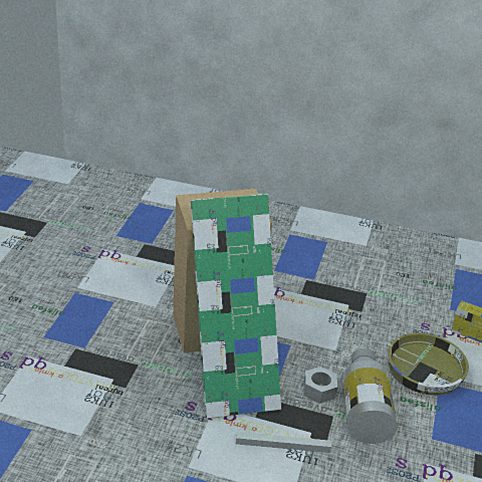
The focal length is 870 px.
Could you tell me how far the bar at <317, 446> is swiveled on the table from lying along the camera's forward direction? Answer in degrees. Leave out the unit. 90
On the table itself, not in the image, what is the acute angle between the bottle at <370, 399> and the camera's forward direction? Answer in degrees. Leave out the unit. 1
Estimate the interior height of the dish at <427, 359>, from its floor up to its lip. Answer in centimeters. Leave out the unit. 1.3
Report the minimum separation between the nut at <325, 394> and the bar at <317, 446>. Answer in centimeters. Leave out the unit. 6.7
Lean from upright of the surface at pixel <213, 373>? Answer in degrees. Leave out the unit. 30
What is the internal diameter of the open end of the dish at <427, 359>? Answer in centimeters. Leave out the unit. 9.3
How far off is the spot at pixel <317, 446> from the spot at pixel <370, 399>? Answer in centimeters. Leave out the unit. 8.0
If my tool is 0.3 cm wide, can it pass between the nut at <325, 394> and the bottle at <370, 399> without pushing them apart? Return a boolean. True
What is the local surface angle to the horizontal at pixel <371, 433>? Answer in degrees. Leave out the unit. 90
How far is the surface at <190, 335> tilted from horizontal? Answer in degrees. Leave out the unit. 90
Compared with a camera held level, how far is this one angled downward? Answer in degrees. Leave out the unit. 35
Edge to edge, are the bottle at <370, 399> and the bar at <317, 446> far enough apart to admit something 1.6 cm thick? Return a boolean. True
